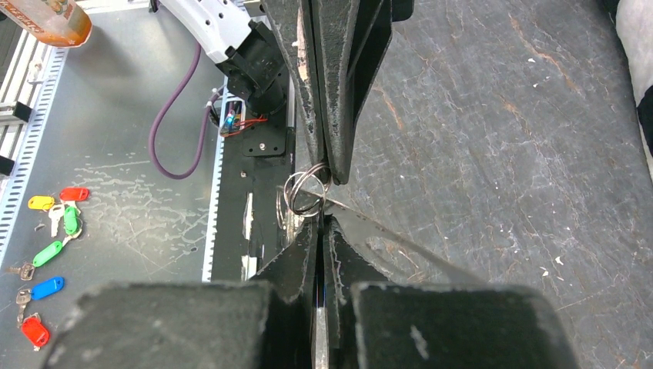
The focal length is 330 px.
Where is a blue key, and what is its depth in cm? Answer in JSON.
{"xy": [48, 287], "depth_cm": 48.9}
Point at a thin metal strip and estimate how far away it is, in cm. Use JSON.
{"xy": [17, 180], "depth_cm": 56.8}
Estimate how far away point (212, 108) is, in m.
0.562
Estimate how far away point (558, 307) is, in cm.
40.8
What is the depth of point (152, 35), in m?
0.644
